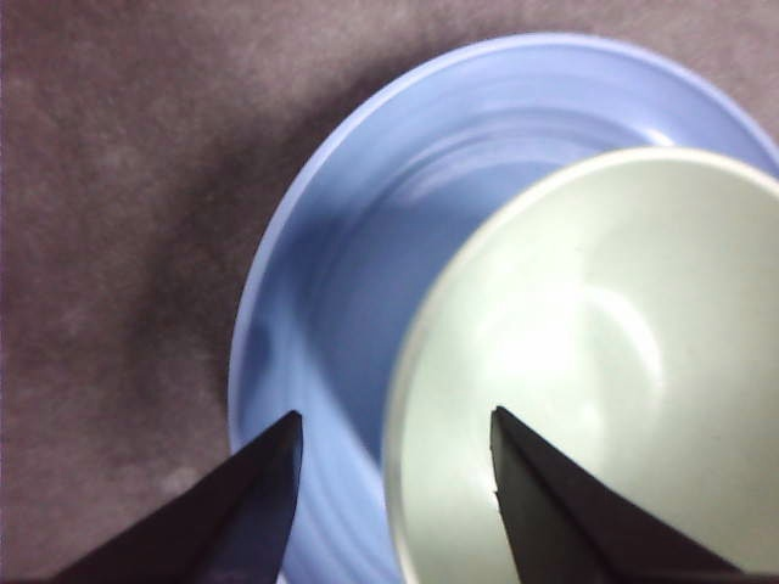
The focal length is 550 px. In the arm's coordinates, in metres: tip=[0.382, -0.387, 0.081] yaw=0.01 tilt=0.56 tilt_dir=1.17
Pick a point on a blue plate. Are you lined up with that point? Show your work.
Blue plate: at (471, 127)
Going straight down, the gripper lands at: (402, 425)
Error right in the picture: about 0.028 m
Error up in the picture: about 0.084 m
Picture right, in the arm's axes = (cos(yaw), sin(yaw)) = (cos(0.01), sin(0.01)) = (1.000, 0.010)
Picture up, in the arm's axes = (-sin(yaw), cos(yaw)) = (-0.010, 1.000)
Move = error right * picture right + error up * picture up = 0.028 * (1.000, 0.010) + 0.084 * (-0.010, 1.000) = (0.027, 0.084) m
New position = tip + move = (0.382, -0.387) + (0.027, 0.084) = (0.409, -0.303) m
Distance to move = sqrt(0.027^2 + 0.084^2) = 0.088 m
Lined up (within 0.02 m)? 0.088 >= 0.02, so no
